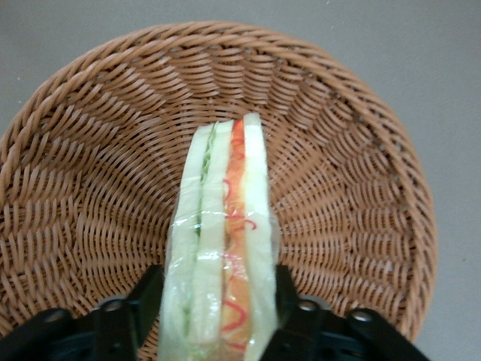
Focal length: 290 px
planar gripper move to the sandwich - right 0.3 cm, up 3.3 cm
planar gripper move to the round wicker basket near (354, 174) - right 9.5 cm, up 5.1 cm
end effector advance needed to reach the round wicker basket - 5.9 cm
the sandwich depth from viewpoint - 13.8 cm
